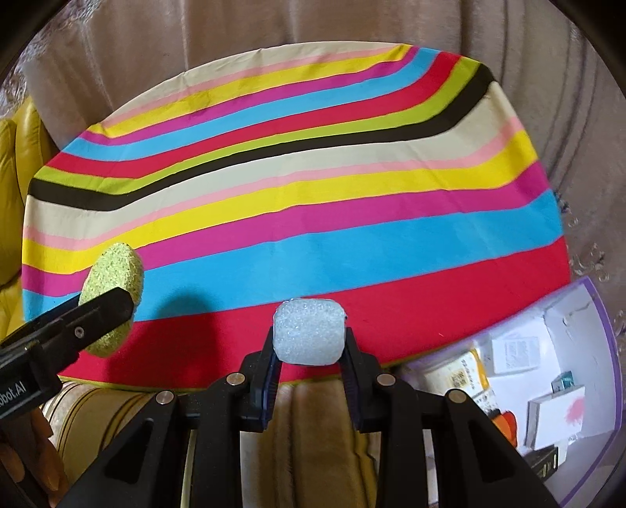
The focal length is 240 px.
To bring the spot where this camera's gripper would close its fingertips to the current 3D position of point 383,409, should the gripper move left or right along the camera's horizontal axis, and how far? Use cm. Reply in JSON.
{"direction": "right", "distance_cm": 2.2}

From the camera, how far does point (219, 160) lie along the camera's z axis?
1.111 feet

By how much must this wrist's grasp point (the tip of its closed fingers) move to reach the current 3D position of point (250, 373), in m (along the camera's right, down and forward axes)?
(-0.022, 0.001, -0.050)

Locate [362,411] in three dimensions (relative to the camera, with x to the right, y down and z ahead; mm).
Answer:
(16, 43, 63)

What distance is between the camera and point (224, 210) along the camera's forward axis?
0.260 m

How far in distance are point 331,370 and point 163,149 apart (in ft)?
1.690

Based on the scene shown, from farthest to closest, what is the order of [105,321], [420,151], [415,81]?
1. [415,81]
2. [420,151]
3. [105,321]

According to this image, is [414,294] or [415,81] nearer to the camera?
[414,294]

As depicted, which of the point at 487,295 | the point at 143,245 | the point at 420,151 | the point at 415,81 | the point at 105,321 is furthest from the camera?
the point at 415,81

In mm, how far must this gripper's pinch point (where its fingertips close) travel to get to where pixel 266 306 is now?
67

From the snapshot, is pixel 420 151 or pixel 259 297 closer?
pixel 259 297

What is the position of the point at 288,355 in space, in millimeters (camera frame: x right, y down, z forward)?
(-7, 29, 78)

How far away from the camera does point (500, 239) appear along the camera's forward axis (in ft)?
0.639

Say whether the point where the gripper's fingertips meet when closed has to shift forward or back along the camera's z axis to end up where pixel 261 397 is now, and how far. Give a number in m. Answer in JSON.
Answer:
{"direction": "back", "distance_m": 0.062}

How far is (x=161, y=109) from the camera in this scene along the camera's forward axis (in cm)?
39.0

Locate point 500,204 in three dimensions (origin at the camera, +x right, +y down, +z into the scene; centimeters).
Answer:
(24.0, -8.1, 22.2)

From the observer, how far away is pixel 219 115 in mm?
414

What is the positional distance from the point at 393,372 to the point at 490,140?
0.349 meters

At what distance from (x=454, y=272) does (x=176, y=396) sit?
211mm

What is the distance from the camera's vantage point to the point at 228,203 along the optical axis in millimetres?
266

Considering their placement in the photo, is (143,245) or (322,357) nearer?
(322,357)

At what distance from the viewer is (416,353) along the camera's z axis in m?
0.152

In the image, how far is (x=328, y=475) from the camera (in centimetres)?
10.4

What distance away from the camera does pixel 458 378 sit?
0.130m

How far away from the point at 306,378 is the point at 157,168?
0.453m

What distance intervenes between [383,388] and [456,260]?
170 mm

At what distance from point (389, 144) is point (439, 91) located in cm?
17.2
